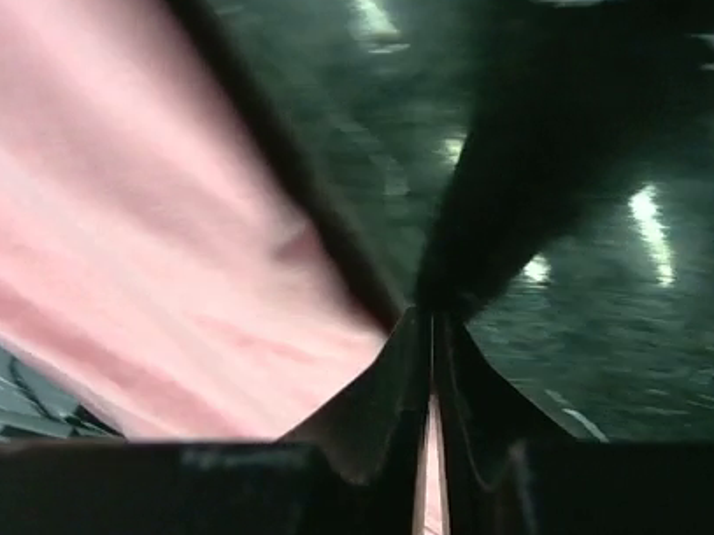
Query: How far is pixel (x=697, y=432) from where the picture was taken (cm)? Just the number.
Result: 15.0
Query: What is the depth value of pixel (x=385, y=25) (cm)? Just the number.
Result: 8.6
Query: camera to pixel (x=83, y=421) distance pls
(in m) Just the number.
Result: 0.483
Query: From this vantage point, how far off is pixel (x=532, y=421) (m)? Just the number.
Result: 0.085
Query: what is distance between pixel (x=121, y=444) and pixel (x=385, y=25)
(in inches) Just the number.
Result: 2.6
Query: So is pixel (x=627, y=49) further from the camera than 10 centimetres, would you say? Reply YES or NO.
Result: NO.
